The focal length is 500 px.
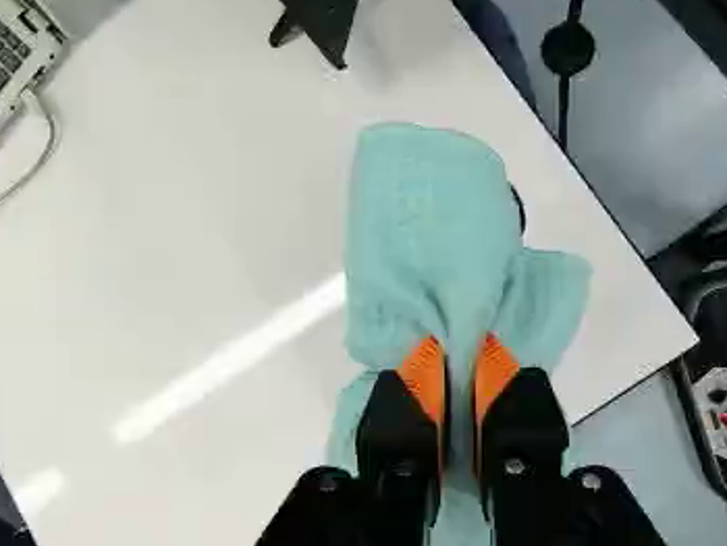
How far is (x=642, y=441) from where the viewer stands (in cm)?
104.6

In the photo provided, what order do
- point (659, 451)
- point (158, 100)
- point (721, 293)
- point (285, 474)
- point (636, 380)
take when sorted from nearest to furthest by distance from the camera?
point (636, 380) → point (285, 474) → point (158, 100) → point (721, 293) → point (659, 451)

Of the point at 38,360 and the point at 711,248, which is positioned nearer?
the point at 38,360

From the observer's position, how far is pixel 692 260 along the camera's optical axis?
999mm

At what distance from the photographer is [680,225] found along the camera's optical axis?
1.033 m

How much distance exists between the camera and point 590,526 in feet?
0.353

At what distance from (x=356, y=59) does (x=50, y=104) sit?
30.6cm

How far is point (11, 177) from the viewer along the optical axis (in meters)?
0.547

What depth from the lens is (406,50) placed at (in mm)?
439

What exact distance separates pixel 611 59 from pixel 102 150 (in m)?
1.085

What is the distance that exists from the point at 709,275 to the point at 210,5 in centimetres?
102.3

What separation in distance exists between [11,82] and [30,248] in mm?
161

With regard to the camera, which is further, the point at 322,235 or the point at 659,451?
the point at 659,451

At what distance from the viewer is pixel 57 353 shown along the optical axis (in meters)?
0.520

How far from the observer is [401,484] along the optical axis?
0.405 feet

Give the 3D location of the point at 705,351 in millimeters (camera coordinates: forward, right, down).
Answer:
(914, 699, 164)

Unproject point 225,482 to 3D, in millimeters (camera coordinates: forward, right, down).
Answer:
(466, -116, 183)

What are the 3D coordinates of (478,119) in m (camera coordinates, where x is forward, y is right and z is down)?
(0.416, 0.100, -0.133)

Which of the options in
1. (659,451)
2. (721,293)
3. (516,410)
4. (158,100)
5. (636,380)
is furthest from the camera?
(659,451)

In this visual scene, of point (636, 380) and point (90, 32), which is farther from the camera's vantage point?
point (90, 32)

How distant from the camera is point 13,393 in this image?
0.530m

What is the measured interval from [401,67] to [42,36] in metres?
0.352

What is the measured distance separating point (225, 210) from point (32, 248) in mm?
198
